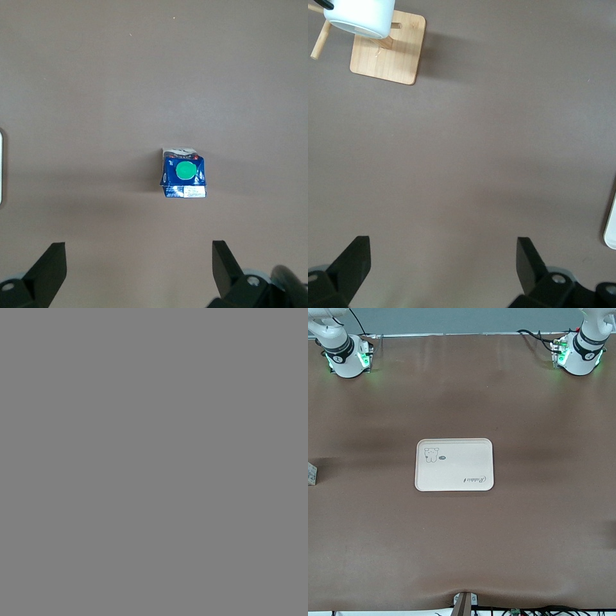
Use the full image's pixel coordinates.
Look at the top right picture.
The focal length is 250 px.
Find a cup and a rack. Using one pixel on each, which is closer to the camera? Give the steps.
Cup: pixel (360, 14), depth ~ 32.0 cm
Rack: pixel (389, 48), depth ~ 58.7 cm
Depths: 32.0 < 58.7
Closer to the camera: cup
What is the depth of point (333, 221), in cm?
66.3
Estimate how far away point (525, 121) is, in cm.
60.8
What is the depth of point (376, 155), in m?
0.633
